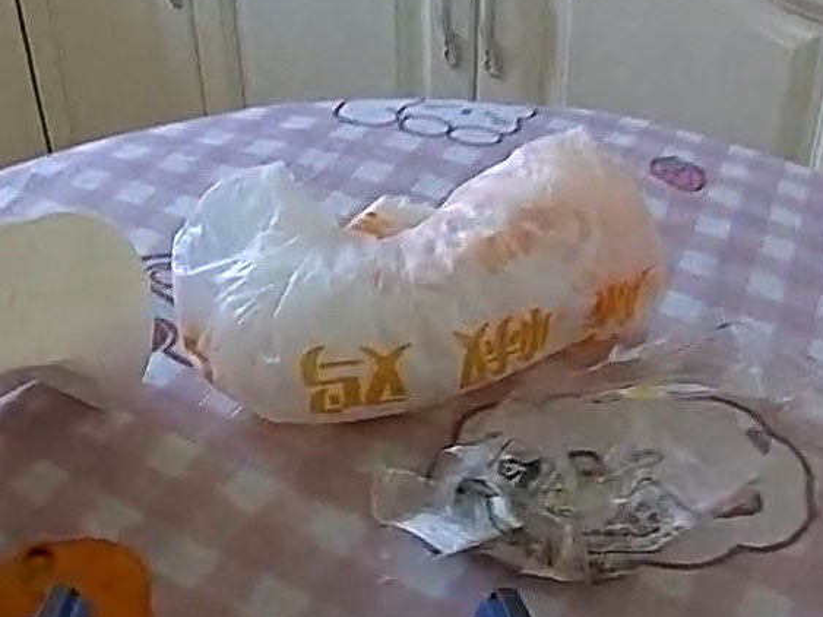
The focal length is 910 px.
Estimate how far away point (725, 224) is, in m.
0.281
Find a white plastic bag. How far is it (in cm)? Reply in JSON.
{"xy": [317, 318], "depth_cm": 20.6}
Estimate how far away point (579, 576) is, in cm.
17.9
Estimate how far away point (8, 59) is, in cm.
133.5
